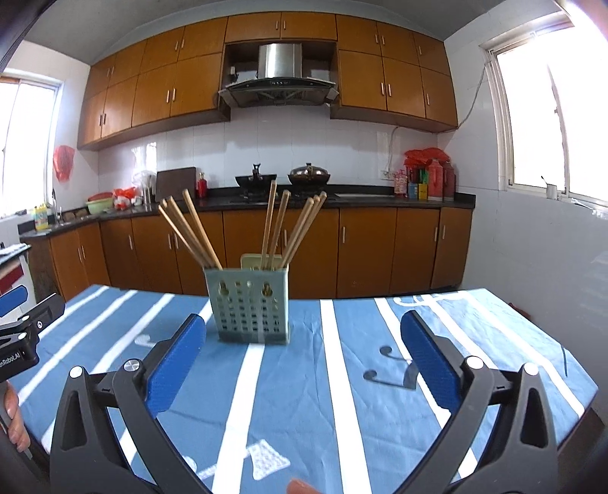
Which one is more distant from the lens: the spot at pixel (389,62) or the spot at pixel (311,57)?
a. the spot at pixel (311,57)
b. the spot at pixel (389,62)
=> a
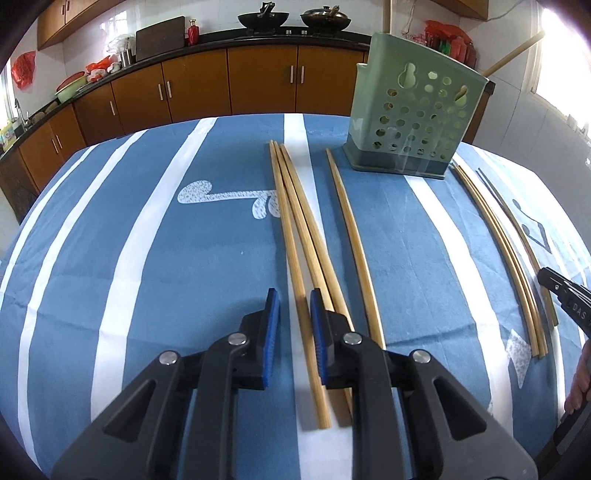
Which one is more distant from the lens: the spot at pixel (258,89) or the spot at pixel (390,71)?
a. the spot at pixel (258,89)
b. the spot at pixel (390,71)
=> a
